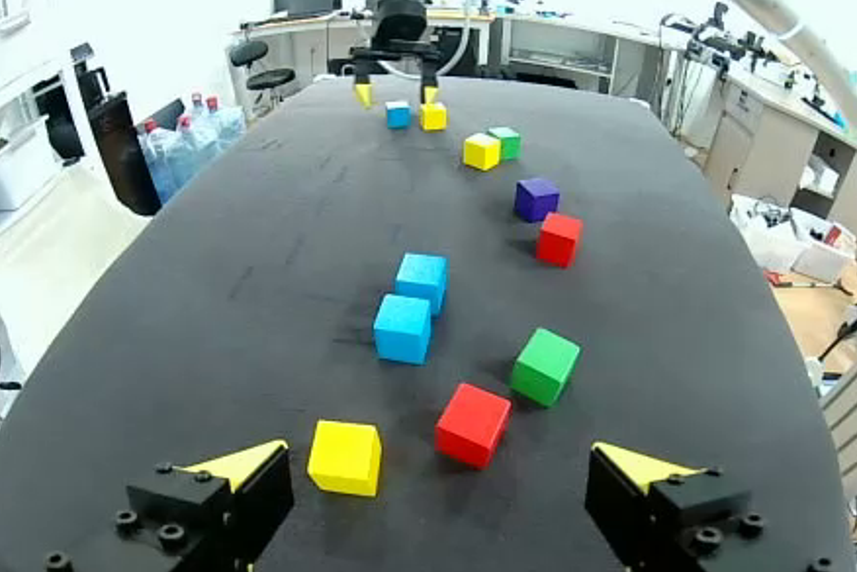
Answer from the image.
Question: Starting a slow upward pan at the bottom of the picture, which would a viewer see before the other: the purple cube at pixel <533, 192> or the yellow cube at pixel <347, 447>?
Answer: the yellow cube

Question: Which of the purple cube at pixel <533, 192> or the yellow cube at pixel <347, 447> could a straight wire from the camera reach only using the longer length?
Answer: the purple cube

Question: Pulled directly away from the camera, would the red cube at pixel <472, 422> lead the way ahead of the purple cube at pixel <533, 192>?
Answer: no

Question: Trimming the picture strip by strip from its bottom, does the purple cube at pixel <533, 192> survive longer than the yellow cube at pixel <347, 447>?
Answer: yes

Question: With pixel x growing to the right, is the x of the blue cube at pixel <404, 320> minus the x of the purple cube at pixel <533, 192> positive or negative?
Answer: negative

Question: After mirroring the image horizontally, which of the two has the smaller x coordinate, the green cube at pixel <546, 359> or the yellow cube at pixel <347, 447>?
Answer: the green cube

